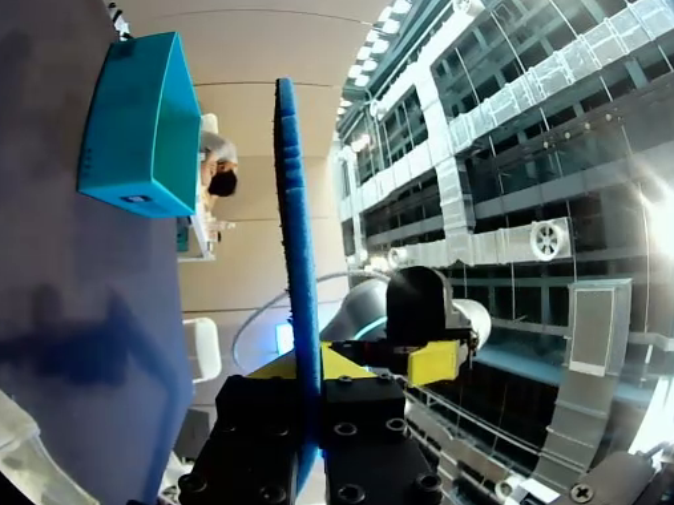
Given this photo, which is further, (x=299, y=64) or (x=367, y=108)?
(x=367, y=108)

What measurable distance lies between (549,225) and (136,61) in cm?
452.6

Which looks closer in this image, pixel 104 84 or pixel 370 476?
pixel 370 476

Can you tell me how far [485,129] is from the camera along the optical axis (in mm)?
3682

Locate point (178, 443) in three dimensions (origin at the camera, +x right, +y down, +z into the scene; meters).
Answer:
(-0.850, 1.087, 1.118)

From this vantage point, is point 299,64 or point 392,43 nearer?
point 299,64

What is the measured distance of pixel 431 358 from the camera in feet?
0.533

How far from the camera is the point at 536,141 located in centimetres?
335.1

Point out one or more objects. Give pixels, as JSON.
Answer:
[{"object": "insole", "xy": [295, 274]}]

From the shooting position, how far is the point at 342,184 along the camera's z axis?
23.905 ft

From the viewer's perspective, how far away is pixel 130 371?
430 millimetres

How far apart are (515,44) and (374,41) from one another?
2.928 metres

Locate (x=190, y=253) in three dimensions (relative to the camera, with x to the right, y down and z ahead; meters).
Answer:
(-1.180, 0.014, 2.064)

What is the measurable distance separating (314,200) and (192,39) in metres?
1.863

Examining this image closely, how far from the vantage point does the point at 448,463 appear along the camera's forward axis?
4.818m

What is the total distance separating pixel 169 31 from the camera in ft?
3.984

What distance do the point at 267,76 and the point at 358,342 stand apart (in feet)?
7.835

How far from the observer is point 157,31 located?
3.853 ft
